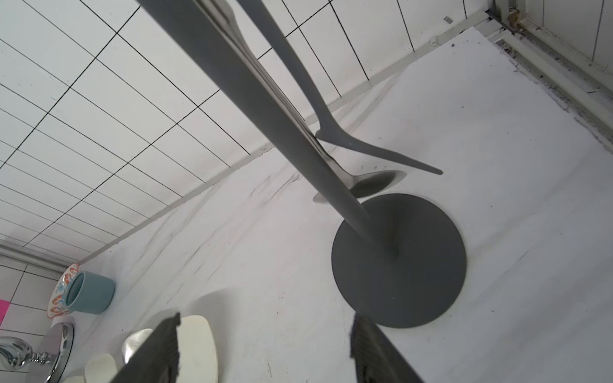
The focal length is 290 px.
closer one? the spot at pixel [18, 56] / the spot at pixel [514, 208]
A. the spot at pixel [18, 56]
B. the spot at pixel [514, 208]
B
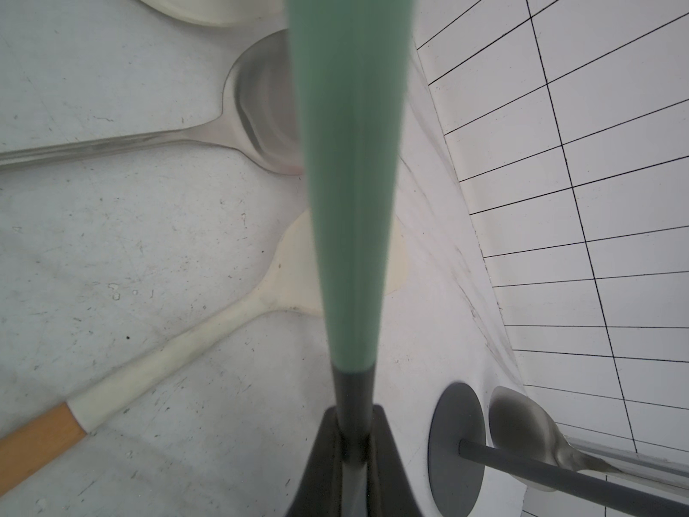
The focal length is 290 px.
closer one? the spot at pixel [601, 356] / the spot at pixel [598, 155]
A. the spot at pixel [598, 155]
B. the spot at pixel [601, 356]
A
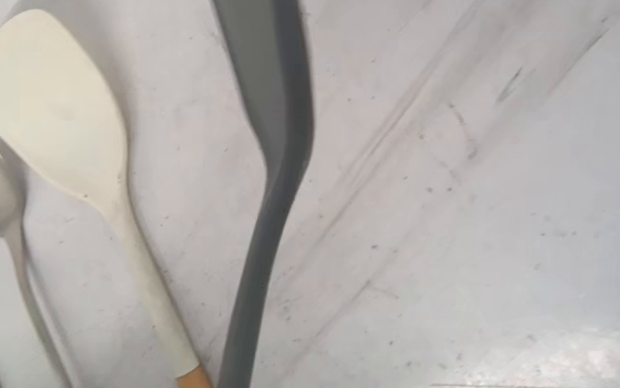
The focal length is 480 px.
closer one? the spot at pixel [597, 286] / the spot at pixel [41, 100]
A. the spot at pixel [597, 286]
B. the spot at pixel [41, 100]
A
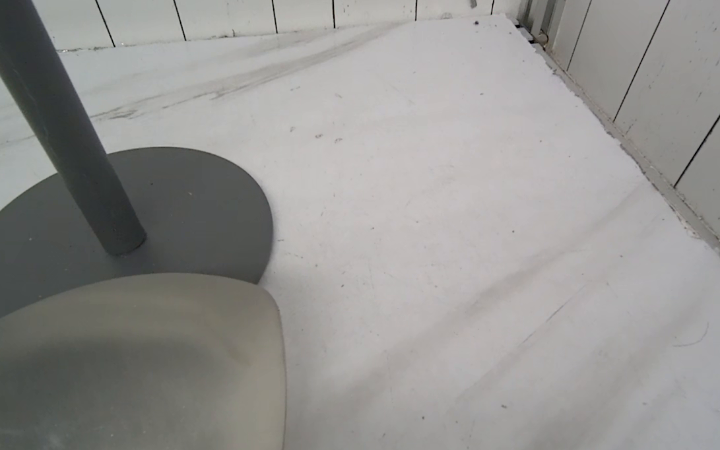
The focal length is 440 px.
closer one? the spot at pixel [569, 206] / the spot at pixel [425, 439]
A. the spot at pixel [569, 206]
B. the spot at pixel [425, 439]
B
